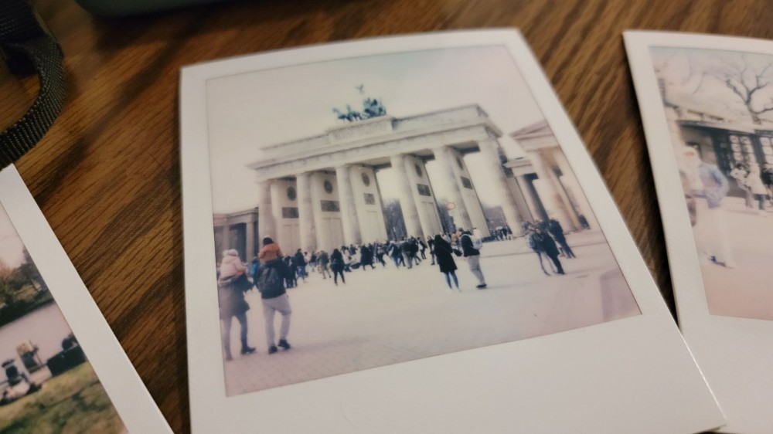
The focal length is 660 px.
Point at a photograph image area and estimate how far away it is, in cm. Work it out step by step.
Location: (395, 215)
Opposite edges: (212, 209), (596, 222)
Apparent span = sqrt((596 - 212)^2 + (222 - 209)^2) = 384 px
Physical span: about 7.9 cm
Depth = focal length * physical span / apparent span = 660 * 7.9 / 384 = 13.6 cm
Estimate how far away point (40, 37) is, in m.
0.151
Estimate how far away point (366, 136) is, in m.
0.145
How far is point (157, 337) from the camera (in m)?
0.123
